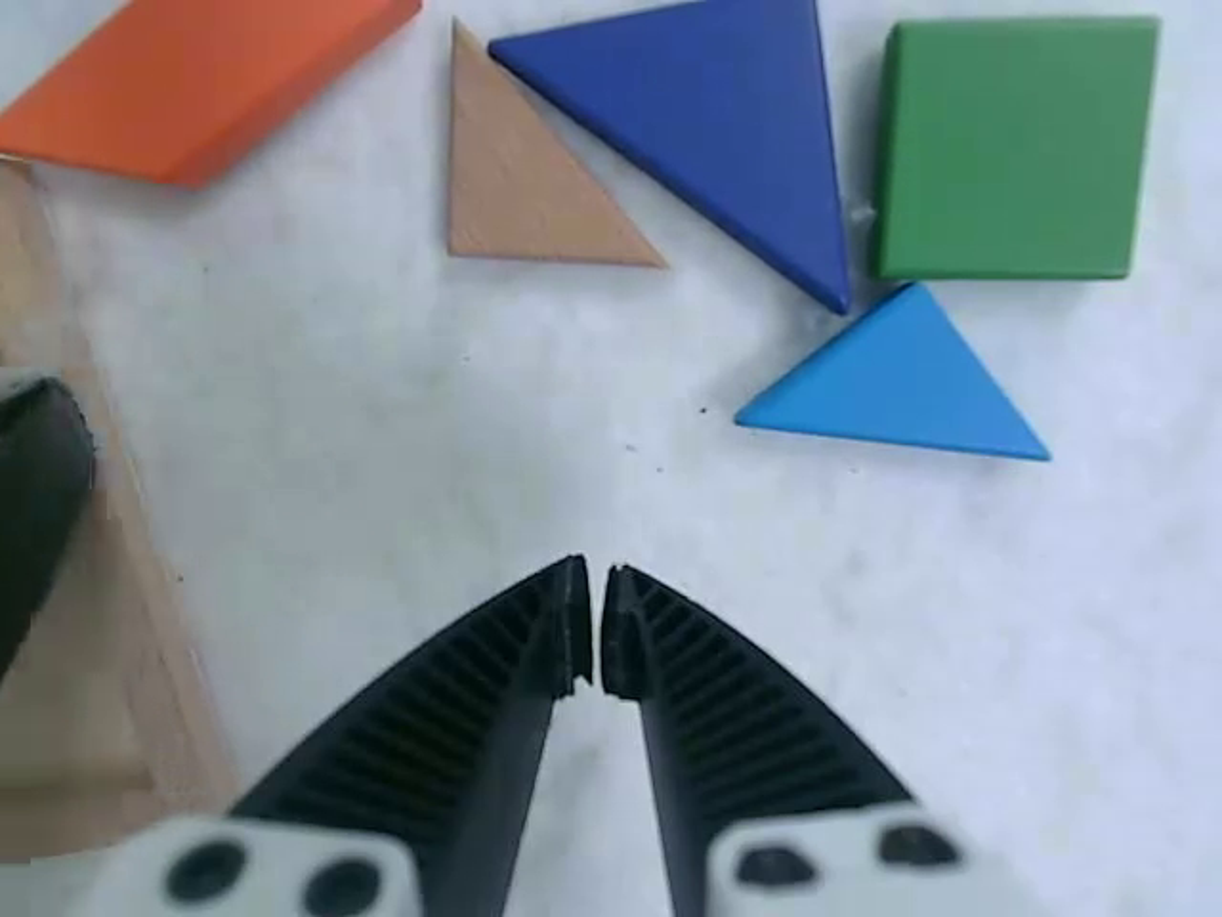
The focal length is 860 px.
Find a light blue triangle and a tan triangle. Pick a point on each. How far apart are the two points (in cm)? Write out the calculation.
Light blue triangle: at (900, 381), depth: about 13.1 cm
Tan triangle: at (516, 191), depth: about 13.1 cm
Difference across the image: about 6.5 cm
Depth difference = 13.1 - 13.1 = 0.0 cm
Straight-line distance = sqrt(difference across the image^2 + depth difference^2) = sqrt(6.5^2 + 0.0^2) = 6.5 cm
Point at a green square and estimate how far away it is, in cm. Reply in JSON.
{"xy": [1014, 144], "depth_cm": 12.2}
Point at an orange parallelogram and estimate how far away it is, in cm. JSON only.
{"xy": [191, 77], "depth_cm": 12.8}
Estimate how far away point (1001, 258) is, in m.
0.125
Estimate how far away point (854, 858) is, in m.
0.072
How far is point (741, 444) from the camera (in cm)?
14.3
